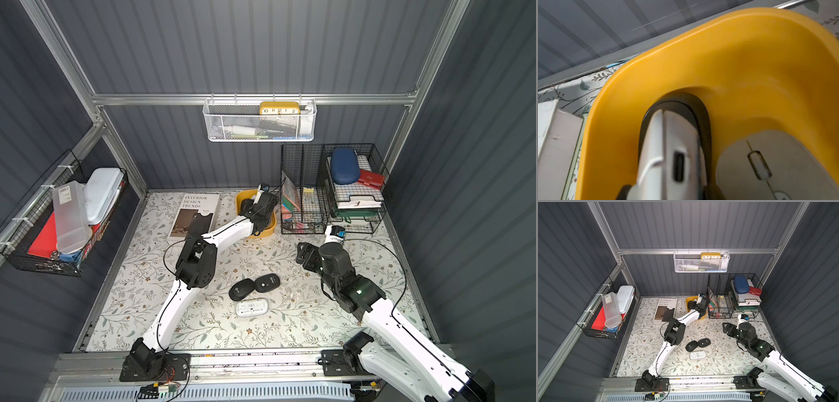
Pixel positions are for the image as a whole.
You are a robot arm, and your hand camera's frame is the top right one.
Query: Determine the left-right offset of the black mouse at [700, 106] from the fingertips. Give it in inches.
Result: Approximately 1.1 in to the right.
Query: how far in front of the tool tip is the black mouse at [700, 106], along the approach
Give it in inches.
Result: Still 3.1 in.
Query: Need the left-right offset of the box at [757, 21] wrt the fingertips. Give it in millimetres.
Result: Roughly 57 mm to the right for the box at [757, 21].
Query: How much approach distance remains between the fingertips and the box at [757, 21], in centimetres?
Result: Roughly 7.0 cm.
